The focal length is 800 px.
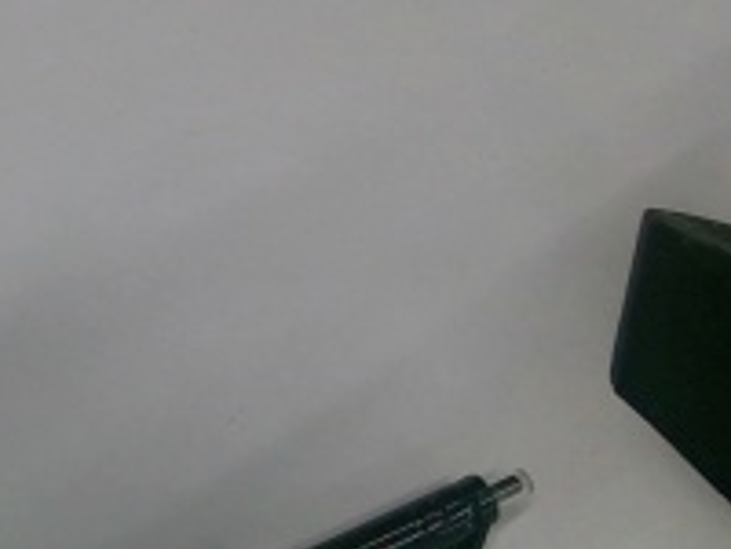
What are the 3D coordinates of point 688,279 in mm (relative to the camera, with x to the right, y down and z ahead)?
(34, 0, 95)

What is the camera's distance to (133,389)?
17.0 cm

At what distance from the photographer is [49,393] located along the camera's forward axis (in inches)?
6.41

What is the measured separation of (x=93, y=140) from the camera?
19.9 centimetres

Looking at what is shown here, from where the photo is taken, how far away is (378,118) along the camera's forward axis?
0.768 ft

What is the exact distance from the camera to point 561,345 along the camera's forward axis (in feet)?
0.70

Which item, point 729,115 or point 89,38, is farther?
point 729,115

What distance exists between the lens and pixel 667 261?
3.82 inches

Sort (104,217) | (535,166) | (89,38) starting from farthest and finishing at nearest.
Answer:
(535,166), (89,38), (104,217)

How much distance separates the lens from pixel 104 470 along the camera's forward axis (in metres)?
0.16

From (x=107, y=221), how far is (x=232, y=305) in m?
0.04

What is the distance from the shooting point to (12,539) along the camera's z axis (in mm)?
146

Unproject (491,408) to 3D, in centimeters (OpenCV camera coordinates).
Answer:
(2.8, 3.1, 19.6)

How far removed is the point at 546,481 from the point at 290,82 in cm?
12.6

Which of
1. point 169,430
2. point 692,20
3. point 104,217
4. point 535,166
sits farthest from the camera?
point 692,20

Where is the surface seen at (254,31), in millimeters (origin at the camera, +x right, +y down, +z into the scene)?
(-34, -75, 239)

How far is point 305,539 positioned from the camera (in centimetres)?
16.6

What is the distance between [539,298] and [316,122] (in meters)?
0.08

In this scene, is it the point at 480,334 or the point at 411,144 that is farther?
the point at 411,144

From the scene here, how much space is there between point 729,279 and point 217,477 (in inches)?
4.34

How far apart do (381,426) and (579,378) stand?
0.177 feet

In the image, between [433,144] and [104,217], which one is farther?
[433,144]
